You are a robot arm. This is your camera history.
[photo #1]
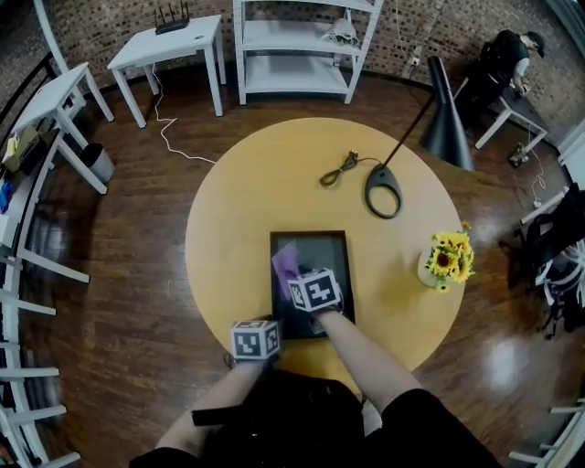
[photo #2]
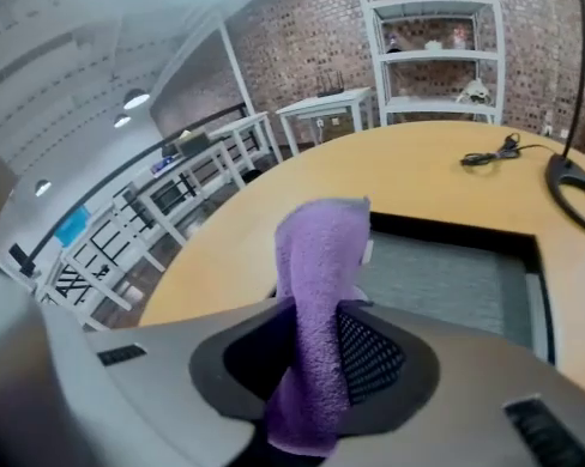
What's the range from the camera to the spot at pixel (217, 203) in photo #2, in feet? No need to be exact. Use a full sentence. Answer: The spot at pixel (217, 203) in photo #2 is at a depth of 7 ft.
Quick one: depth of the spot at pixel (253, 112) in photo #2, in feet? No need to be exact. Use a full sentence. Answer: The range from the camera to the spot at pixel (253, 112) in photo #2 is 9 ft.
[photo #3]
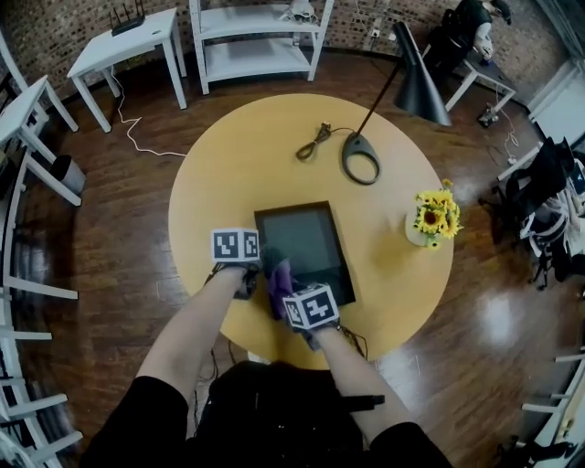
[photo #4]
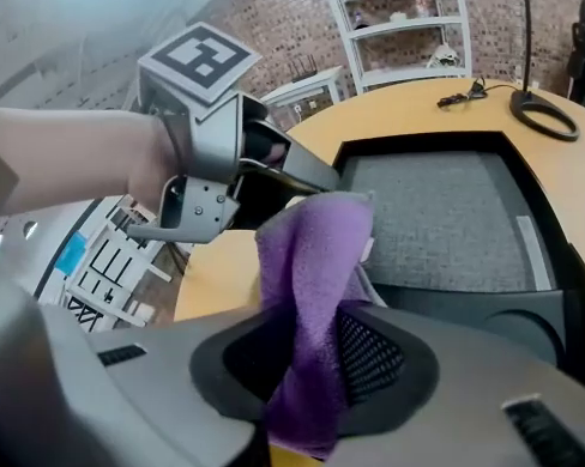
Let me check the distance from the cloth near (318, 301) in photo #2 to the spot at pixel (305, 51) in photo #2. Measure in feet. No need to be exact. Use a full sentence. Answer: In the real scene, the cloth near (318, 301) in photo #2 and the spot at pixel (305, 51) in photo #2 are separated by 9 ft, point to point.
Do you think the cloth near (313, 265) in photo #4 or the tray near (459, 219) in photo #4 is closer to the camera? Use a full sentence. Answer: Between the cloth near (313, 265) in photo #4 and the tray near (459, 219) in photo #4, the one closer to the camera is the cloth.
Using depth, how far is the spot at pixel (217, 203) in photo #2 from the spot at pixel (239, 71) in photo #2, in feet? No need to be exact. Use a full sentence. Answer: The 3D distance between the spot at pixel (217, 203) in photo #2 and the spot at pixel (239, 71) in photo #2 comes to 7 ft.
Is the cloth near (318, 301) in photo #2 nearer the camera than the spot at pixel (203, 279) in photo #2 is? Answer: Yep.
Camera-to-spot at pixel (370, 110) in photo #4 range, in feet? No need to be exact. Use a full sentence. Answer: The spot at pixel (370, 110) in photo #4 sits 1 ft from the camera.
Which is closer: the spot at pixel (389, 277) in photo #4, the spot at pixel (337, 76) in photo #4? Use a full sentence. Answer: Between the spot at pixel (389, 277) in photo #4 and the spot at pixel (337, 76) in photo #4, the one that comes first in depth is the spot at pixel (389, 277) in photo #4.
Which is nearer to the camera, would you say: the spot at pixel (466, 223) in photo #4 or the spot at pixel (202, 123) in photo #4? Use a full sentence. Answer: Of the spot at pixel (202, 123) in photo #4 and the spot at pixel (466, 223) in photo #4, the one nearer the lens is the spot at pixel (202, 123) in photo #4.
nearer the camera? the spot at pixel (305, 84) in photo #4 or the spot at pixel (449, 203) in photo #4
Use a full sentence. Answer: In the comparison between the spot at pixel (305, 84) in photo #4 and the spot at pixel (449, 203) in photo #4, the closer to the camera is the spot at pixel (449, 203) in photo #4.
